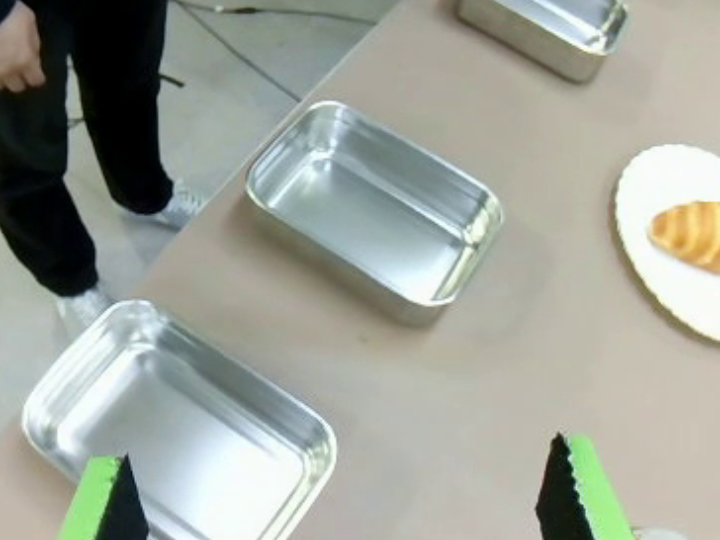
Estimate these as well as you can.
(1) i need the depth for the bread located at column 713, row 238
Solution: about 618 millimetres
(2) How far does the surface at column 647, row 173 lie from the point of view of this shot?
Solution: about 678 millimetres
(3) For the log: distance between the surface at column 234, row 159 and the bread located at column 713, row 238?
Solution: about 1279 millimetres
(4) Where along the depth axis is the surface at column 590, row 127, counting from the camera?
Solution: about 711 millimetres
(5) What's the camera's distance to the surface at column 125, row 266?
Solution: about 1507 millimetres
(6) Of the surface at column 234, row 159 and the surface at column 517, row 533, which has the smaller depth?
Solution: the surface at column 517, row 533
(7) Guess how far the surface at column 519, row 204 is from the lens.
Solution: about 642 millimetres
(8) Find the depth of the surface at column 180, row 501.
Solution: about 459 millimetres
